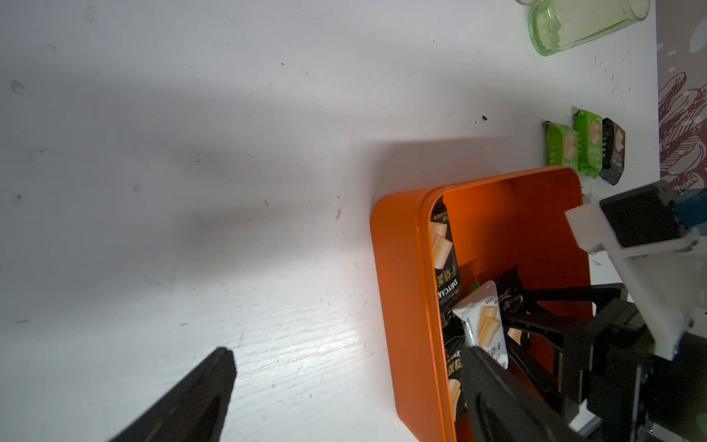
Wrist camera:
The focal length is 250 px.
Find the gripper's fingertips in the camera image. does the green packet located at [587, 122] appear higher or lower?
Higher.
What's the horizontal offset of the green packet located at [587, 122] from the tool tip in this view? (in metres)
Right 0.309 metres.
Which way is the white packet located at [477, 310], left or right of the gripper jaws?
Right.
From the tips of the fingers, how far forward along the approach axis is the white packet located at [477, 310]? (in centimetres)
Approximately 7.9 centimetres.
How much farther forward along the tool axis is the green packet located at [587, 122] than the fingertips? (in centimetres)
Approximately 27.4 centimetres.
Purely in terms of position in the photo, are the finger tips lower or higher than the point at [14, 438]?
Higher.
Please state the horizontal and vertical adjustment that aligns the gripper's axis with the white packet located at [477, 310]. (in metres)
Right 0.100 metres, down 0.061 metres.
